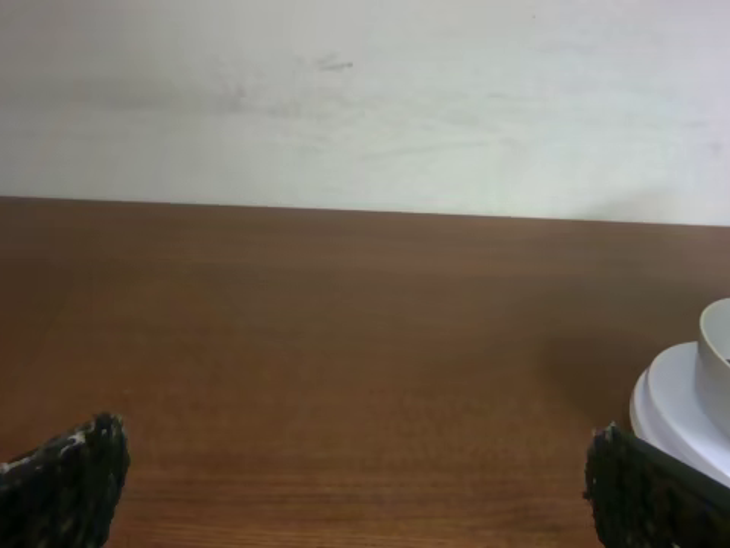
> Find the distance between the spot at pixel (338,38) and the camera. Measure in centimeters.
Looks like 52.9 cm.
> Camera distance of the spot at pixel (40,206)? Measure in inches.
Around 23.7 in.
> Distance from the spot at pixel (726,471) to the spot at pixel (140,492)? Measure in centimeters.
31.3 cm
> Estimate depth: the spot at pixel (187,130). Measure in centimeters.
Approximately 58.3 cm.
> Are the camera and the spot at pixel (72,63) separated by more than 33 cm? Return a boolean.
true
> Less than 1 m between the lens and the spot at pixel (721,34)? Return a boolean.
true
